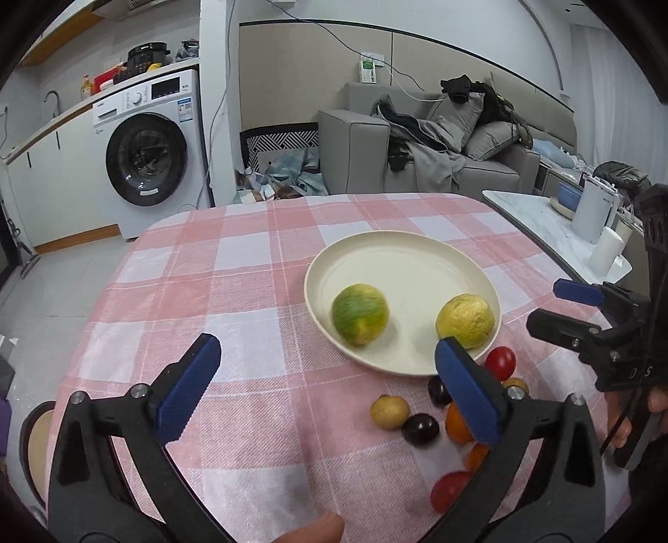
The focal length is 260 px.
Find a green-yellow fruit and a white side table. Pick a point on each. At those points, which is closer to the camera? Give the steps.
Green-yellow fruit: at (360, 314), depth ≈ 18.1 cm
White side table: at (539, 222), depth ≈ 64.4 cm
Depths: 18.1 < 64.4
Closer: green-yellow fruit
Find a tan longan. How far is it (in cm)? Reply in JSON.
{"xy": [389, 412], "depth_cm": 14.0}
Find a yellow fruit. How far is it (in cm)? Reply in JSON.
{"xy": [464, 320], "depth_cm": 17.6}
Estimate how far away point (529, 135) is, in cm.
107.5
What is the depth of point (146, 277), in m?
0.272
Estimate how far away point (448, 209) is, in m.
0.440
